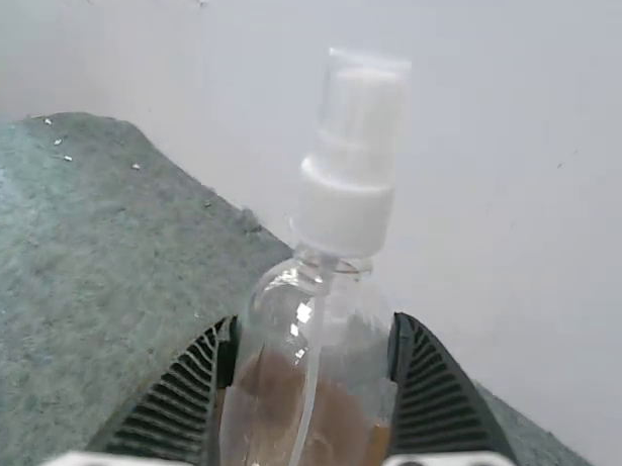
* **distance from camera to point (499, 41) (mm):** 328
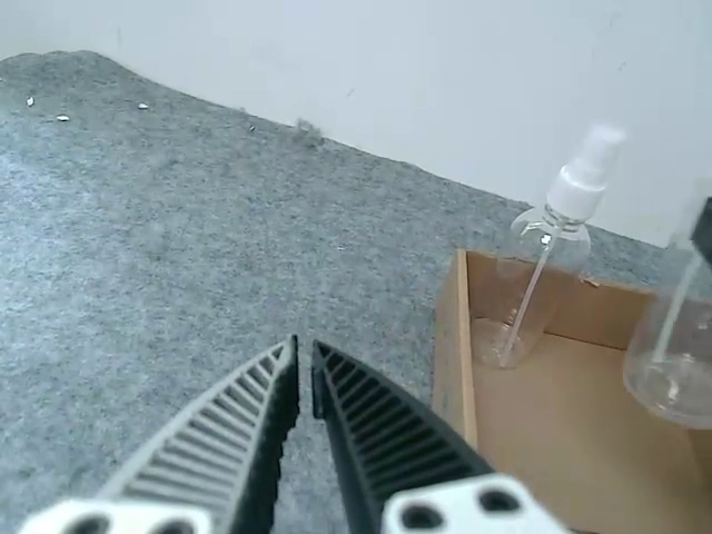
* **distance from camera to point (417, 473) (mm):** 88
